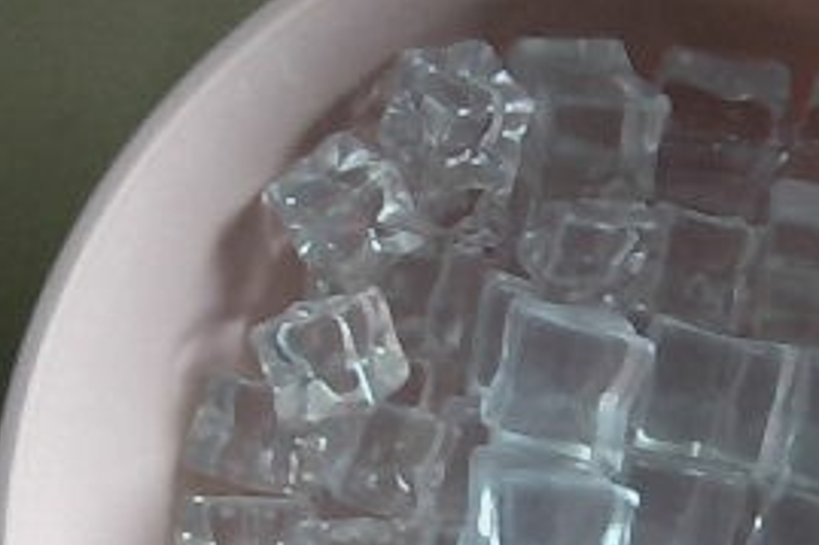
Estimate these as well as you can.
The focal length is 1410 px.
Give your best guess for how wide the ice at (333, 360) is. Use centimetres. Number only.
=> 2.3
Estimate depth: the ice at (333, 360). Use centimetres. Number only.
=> 24.2
